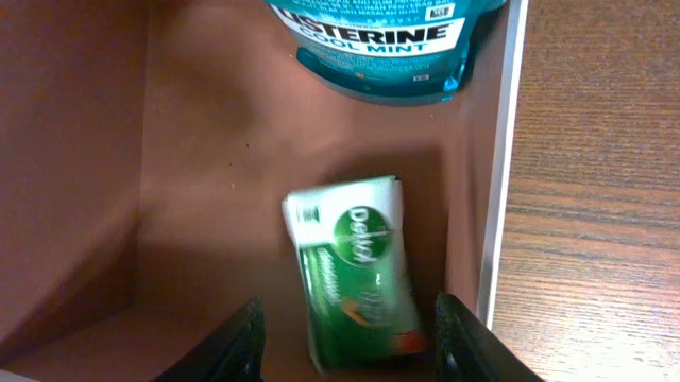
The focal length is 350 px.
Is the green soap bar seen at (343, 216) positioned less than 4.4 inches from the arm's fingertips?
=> yep
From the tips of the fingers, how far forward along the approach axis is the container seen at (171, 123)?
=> 0.142 metres
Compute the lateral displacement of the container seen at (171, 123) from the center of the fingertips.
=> 0.105 metres to the left
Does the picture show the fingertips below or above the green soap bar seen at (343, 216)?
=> below
